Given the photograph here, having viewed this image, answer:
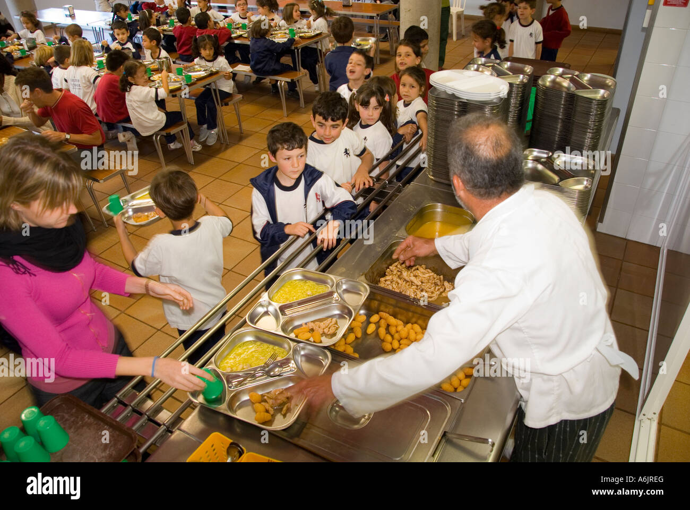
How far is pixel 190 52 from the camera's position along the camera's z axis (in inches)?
306

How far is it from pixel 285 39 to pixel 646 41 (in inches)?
208

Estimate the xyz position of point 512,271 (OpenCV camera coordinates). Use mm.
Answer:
(515, 50, 1404)

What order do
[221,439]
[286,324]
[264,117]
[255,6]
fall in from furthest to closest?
[255,6]
[264,117]
[286,324]
[221,439]

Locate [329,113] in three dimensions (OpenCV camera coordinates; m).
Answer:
(-0.10, -0.93, 3.00)

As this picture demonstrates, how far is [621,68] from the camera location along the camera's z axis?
4.69m

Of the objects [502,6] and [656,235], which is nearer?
[656,235]

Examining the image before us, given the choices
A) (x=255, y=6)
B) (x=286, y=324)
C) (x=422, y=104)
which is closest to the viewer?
(x=286, y=324)

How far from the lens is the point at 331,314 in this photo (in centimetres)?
207

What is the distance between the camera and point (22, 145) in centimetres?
167

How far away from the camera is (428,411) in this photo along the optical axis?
1.69m

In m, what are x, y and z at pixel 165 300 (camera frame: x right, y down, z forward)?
(-1.05, 0.27, 2.68)

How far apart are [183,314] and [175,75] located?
4612mm

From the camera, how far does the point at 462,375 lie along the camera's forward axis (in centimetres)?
183

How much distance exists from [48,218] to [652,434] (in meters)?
3.32

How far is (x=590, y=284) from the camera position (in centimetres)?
156

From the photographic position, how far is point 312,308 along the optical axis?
2.07m

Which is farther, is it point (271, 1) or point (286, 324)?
point (271, 1)

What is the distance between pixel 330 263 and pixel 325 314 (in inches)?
18.1

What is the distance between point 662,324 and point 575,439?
1.79 metres

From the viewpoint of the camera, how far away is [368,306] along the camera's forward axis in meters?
2.16

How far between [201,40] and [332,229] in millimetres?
5425

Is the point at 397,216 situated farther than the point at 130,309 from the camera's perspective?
No
